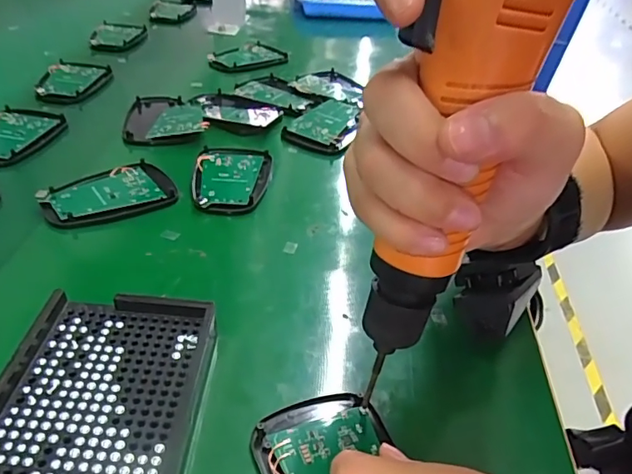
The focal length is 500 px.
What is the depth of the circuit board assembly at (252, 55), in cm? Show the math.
Opposite edges: (209, 65), (285, 52)
True span ≈ 9.5 cm
Span in pixels = √((285 - 209)² + (65 - 52)²) = 77 px
Distance from the camera = focal length × true span / span in pixels = 500 × 9.5 / 77 = 61.7 cm
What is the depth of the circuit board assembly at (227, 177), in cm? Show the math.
Opposite edges: (191, 180), (269, 180)
True span ≈ 6.4 cm
Span in pixels = 269 - 191 = 78 px
Distance from the camera = focal length × true span / span in pixels = 500 × 6.4 / 78 = 41.0 cm
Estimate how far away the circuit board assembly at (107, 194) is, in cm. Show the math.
Opposite edges: (43, 215), (170, 179)
True span ≈ 10.1 cm
Span in pixels = √((170 - 43)² + (215 - 179)²) = 132 px
Distance from the camera = focal length × true span / span in pixels = 500 × 10.1 / 132 = 38.3 cm
